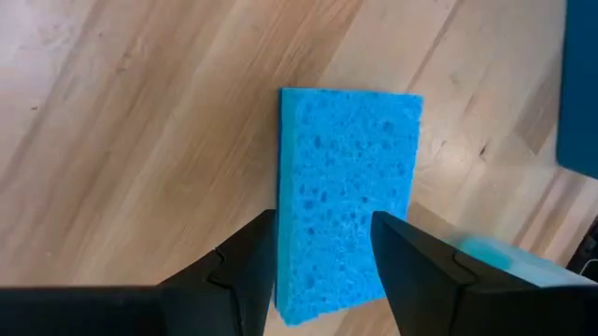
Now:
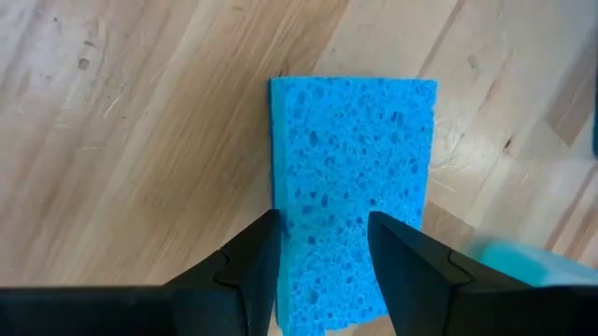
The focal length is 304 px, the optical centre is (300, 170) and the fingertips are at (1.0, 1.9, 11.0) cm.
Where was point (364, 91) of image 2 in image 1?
[362, 104]
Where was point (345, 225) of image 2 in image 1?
[340, 219]
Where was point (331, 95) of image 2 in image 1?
[333, 106]
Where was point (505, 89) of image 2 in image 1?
[481, 102]
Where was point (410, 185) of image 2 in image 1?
[397, 186]
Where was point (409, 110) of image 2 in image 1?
[399, 121]
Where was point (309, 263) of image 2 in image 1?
[308, 252]
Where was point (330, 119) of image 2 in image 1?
[332, 126]
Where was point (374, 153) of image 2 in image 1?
[367, 157]
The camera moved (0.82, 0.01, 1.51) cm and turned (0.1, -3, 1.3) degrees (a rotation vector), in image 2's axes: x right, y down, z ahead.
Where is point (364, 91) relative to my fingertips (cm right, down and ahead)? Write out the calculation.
In image 1: (362, 104)
Lens distortion: small
Corrected for the turn = (362, 104) rotated by (-0.1, 3, -1.3) degrees = (377, 102)
Parallax in x = 377 - 364 = 13 px
Pixels from centre = 377 - 300 = 77 px
Depth = (focal length × move right - pixels from centre × move ahead) / parallax = (304 × 0.82 - 77 × 1.51) / 13 = (249.28 - 116.27) / 13 = 133.01 / 13 = 10.2 cm
Right of the camera = (x - centre x) × depth / focal length = (364 - 300) × 10.2 / 304 = 2.1 cm
Down from the camera = (y - centre y) × depth / focal length = (91 - 170) × 10.2 / 304 = -2.7 cm
Offset = (right, down, depth) - fingertips = (2.1, -2.7, 10.2) - (1.0, 1.9, 11.0) = (1.1, -4.6, -0.8) cm
Between the fingers? no
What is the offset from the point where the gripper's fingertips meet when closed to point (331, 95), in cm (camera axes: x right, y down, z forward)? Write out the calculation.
In image 1: (333, 106)
Lens distortion: small
Corrected for the turn = (333, 106) rotated by (-0.1, 3, -1.3) degrees = (348, 105)
Parallax in x = 348 - 331 = 17 px
Pixels from centre = 348 - 300 = 48 px
Depth = (focal length × move right - pixels from centre × move ahead) / parallax = (304 × 0.82 - 48 × 1.51) / 17 = (249.28 - 72.48) / 17 = 176.8 / 17 = 10.4 cm
Right of the camera = (x - centre x) × depth / focal length = (331 - 300) × 10.4 / 304 = 1.1 cm
Down from the camera = (y - centre y) × depth / focal length = (95 - 170) × 10.4 / 304 = -2.6 cm
Offset = (right, down, depth) - fingertips = (1.1, -2.6, 10.4) - (1.0, 1.9, 11.0) = (0.1, -4.5, -0.6) cm
Between the fingers? no
